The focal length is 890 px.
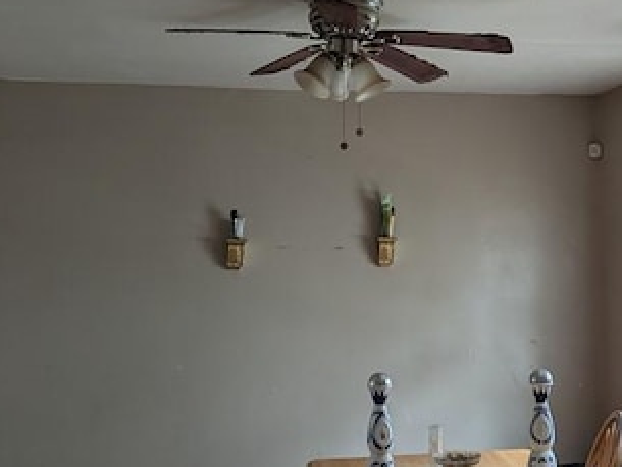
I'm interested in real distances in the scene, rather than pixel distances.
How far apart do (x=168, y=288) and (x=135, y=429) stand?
69cm

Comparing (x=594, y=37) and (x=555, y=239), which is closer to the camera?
(x=594, y=37)

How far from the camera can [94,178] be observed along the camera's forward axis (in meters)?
4.45

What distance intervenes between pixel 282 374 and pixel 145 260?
871 mm

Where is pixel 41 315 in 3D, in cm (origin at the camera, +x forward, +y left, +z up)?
(443, 126, -39)

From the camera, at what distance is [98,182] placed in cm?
446

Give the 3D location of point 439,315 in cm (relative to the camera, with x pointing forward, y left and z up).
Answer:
(456, -66, -42)

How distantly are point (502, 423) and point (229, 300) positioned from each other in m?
1.54

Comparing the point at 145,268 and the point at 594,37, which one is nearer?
the point at 594,37

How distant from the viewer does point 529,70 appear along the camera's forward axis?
3.98 metres

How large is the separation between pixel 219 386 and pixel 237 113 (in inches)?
53.2

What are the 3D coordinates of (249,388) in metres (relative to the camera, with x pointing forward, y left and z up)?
(4.49, 0.29, -0.77)

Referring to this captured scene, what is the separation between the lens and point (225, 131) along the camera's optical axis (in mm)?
4496

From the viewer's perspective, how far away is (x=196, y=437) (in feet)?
14.6

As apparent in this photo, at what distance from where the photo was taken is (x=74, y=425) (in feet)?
14.5

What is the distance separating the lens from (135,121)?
14.7ft

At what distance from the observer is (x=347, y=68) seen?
2814 mm

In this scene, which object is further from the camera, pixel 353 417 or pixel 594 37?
pixel 353 417

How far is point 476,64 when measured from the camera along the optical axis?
3873 mm

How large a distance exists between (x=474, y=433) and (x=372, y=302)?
0.86 meters

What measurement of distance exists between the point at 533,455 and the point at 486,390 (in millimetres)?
1707
